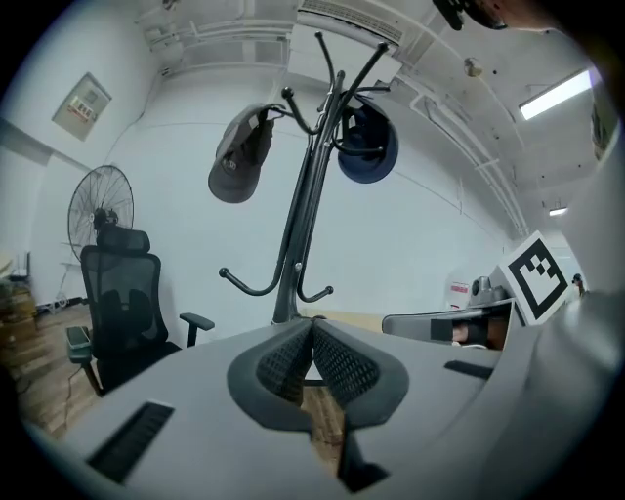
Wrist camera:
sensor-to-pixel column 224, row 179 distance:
29.7 centimetres.
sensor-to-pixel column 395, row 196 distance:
143.2 centimetres.
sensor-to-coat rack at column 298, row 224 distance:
27.5 centimetres.
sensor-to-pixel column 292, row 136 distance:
123.2 centimetres.
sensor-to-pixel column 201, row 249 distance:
104.9 centimetres.
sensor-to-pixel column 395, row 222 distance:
141.9 centimetres.
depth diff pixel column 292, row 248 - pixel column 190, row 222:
-76.3 centimetres.
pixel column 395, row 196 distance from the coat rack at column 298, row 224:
156.5 centimetres.
